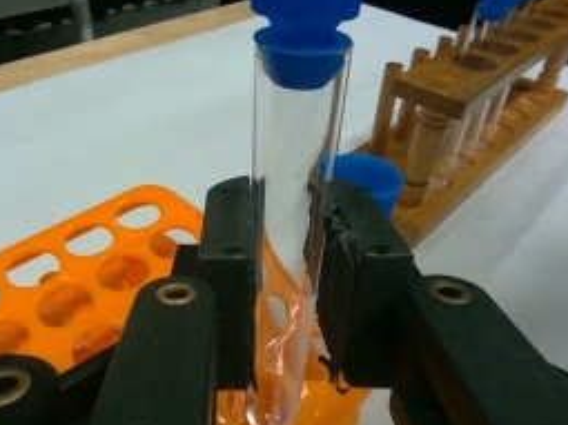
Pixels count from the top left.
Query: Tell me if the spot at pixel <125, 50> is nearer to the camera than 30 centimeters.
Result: no
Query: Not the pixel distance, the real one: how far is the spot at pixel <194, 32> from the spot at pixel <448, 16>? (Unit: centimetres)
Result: 67.1 centimeters
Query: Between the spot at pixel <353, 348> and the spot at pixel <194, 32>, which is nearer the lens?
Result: the spot at pixel <353, 348>
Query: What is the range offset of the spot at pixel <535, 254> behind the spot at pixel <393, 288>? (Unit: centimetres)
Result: 20.3 centimeters
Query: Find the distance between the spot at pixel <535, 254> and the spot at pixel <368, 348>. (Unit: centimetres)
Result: 23.5 centimeters
